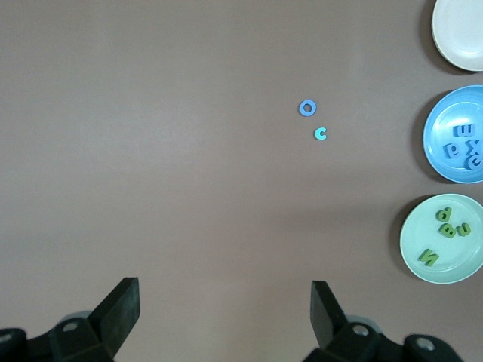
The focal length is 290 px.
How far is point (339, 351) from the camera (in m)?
0.092
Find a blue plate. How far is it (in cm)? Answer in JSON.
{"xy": [453, 127], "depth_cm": 60.5}
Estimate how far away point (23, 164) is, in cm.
62.1
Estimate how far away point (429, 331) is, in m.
0.667
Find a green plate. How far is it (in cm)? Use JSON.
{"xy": [451, 259], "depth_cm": 64.0}
